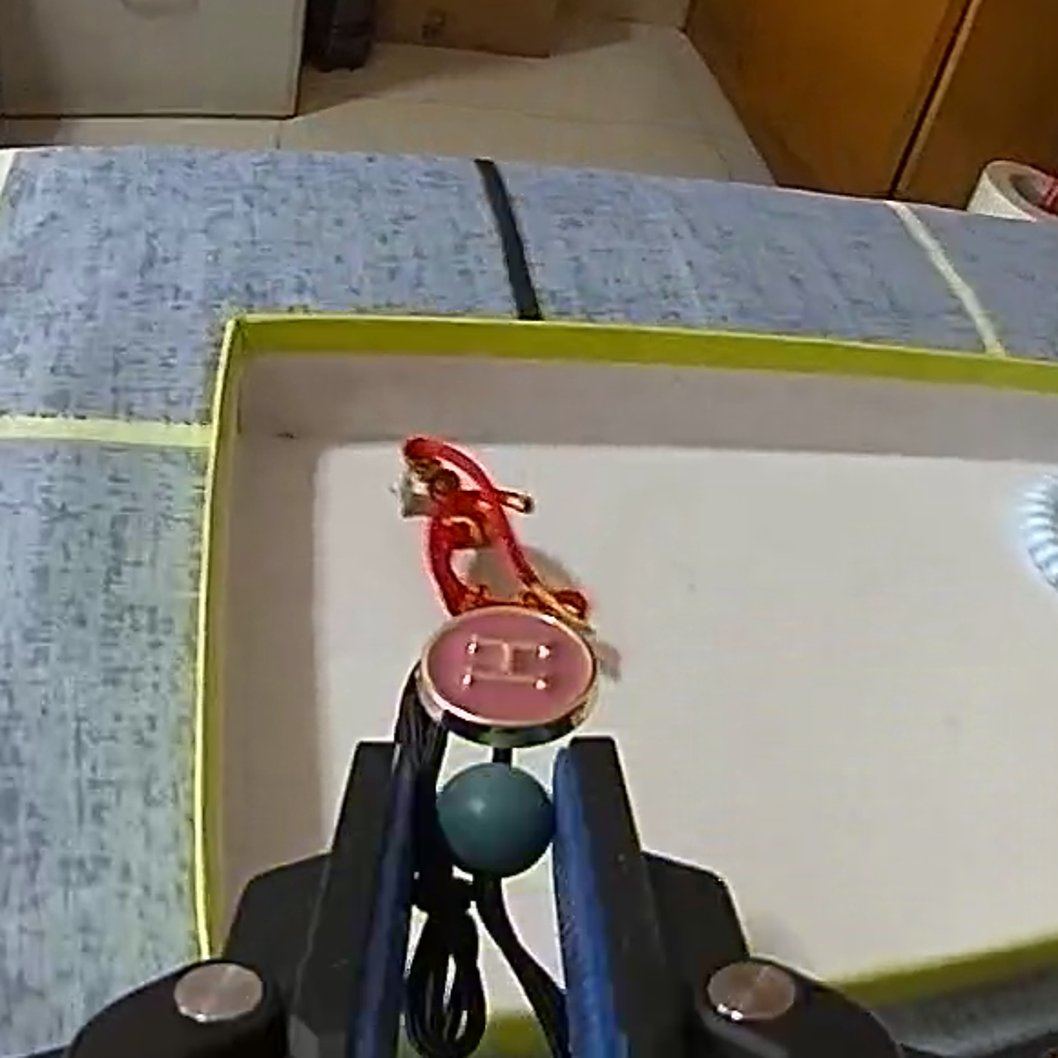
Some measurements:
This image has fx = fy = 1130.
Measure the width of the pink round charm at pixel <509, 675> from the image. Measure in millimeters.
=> 20mm
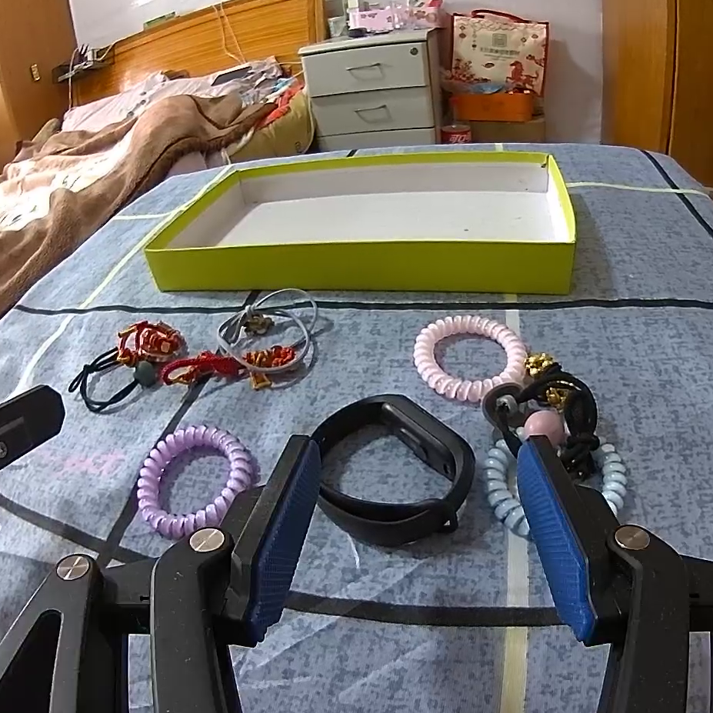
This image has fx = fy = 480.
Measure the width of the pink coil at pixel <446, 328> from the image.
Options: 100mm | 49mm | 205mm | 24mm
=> 49mm
